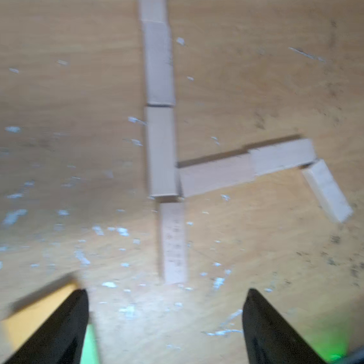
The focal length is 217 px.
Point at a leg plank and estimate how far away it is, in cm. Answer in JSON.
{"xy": [173, 246], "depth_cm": 21.8}
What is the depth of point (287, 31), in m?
0.290
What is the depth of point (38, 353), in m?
0.061
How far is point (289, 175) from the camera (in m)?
0.269
